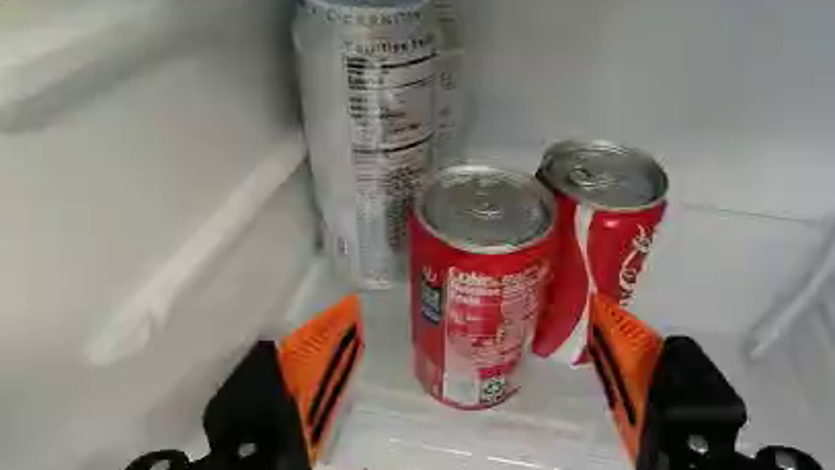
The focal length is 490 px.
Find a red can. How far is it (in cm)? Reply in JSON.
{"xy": [481, 220], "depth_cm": 18.6}
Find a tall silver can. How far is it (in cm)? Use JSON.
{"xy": [366, 29], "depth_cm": 19.9}
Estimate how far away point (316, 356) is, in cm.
15.2
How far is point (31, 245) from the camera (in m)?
0.127
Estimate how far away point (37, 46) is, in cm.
11.9
